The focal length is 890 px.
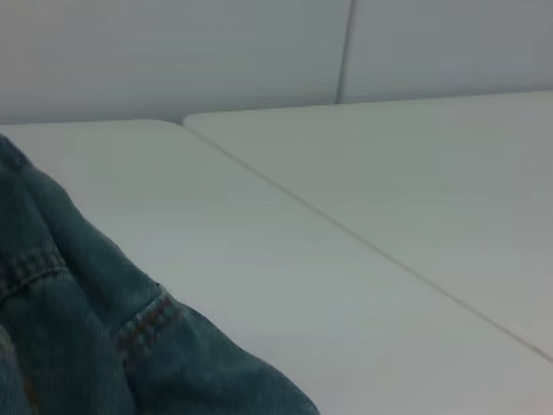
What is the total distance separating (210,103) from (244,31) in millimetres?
73

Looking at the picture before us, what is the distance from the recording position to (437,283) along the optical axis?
0.529 metres

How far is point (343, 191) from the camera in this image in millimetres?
660

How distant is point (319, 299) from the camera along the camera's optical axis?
489 mm

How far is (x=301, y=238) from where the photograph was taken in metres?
0.566

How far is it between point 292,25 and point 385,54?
0.123 metres

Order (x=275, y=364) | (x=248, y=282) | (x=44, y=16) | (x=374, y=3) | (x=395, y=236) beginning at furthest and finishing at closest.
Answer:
(x=374, y=3), (x=44, y=16), (x=395, y=236), (x=248, y=282), (x=275, y=364)

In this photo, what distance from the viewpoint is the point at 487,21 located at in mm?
965

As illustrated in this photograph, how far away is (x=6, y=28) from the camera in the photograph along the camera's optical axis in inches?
27.20

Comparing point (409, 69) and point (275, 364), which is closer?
point (275, 364)

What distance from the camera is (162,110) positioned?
797mm

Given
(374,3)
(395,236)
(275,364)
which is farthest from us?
(374,3)

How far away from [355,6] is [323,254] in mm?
392

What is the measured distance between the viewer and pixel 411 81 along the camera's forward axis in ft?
3.101

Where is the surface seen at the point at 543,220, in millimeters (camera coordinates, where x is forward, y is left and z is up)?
(655, -194, -9)

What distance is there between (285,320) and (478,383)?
0.330 ft

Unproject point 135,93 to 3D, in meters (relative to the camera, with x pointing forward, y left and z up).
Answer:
(0.776, 0.124, 0.101)

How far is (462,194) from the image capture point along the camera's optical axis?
2.251 ft

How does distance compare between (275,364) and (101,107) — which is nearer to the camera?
(275,364)

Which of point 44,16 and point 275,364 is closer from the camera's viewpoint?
point 275,364

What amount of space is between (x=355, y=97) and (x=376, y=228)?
34.0cm

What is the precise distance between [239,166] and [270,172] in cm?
2.5

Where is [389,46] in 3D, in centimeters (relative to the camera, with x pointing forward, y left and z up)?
(90.8, -11.6, 16.5)
